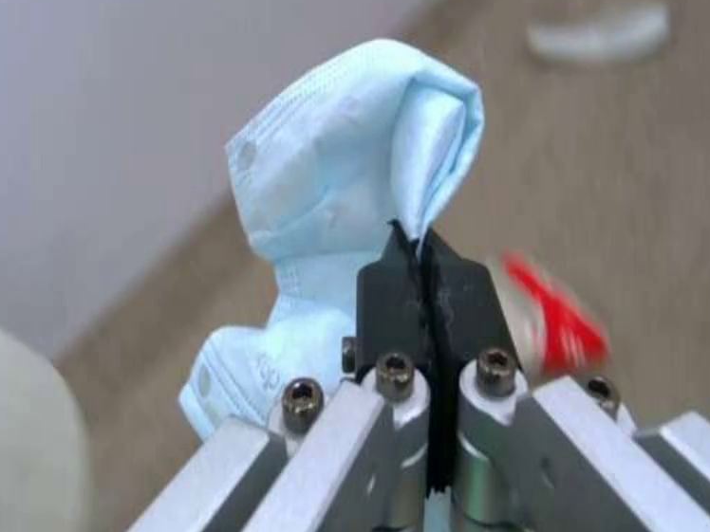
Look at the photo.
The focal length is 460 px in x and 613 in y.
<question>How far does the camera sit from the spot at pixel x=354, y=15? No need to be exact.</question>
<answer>Close to 1005 mm.</answer>
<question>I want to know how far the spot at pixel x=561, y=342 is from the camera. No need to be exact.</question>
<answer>The spot at pixel x=561, y=342 sits about 510 mm away.</answer>
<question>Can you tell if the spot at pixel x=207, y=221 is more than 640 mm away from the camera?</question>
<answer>Yes.</answer>
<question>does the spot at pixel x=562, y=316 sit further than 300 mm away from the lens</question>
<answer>Yes.</answer>
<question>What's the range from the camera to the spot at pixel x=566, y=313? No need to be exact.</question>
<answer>533 mm or so.</answer>
